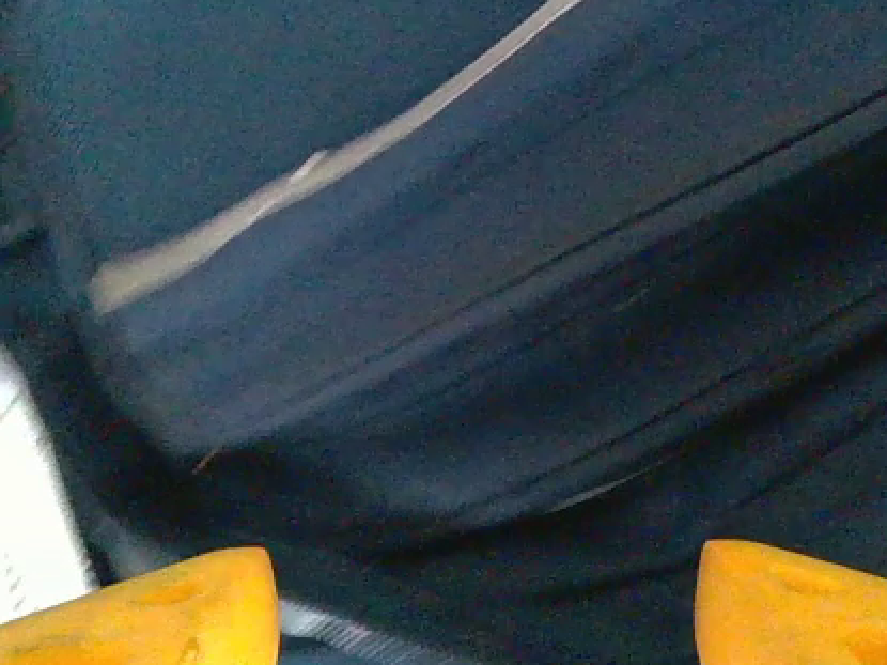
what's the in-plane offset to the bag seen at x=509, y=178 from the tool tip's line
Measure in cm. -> right: 0.6, up: 1.7
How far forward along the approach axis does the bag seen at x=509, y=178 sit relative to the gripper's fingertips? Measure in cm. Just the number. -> 8.9
